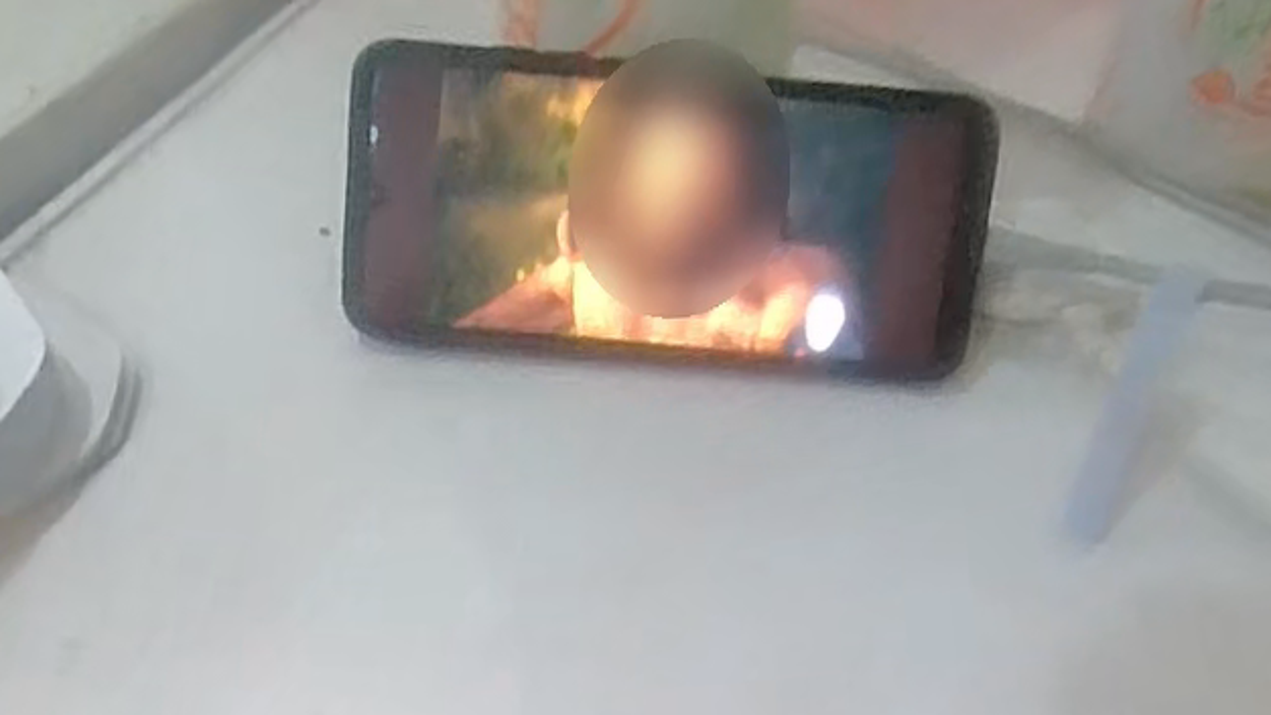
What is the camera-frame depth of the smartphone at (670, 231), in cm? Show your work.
Edge pixels: (344, 186), (987, 236)
Physical size across the line of sight ~ 17.3 cm
Size in the image = sqrt((987 - 344)**2 + (236 - 186)**2) = 645 px
Focal length ~ 1260 px
Depth = focal length * physical size / size in the image = 1260 * 17.3 / 645 = 33.8 cm
